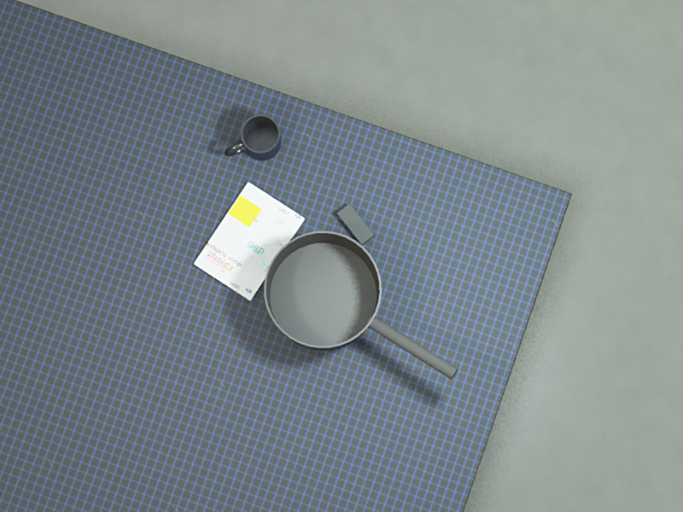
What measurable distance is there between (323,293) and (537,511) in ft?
3.125

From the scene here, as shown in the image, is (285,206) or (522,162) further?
(522,162)

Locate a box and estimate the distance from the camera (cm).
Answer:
(355,224), 304.5 cm

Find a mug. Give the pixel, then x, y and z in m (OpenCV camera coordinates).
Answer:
[258,138], at (-0.148, -0.209, 3.082)

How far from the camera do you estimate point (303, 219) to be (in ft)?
10.036

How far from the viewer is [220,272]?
304.7 centimetres

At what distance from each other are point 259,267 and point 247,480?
372 millimetres

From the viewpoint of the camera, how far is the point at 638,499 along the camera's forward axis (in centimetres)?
373.5

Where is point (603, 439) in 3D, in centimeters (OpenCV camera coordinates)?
(56.8, 39.9, 375.1)

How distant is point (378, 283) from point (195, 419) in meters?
0.404

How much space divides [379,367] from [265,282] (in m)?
0.266

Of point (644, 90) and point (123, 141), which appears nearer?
point (123, 141)

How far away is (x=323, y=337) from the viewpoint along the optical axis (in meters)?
3.039

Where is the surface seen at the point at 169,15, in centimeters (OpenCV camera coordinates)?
(-38.4, -53.7, 386.4)

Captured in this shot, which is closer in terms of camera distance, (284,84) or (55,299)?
(55,299)

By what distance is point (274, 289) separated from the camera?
304.9 cm

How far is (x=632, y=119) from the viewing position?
3838 mm

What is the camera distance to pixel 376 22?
152.08 inches

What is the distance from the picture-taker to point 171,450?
301.8 centimetres
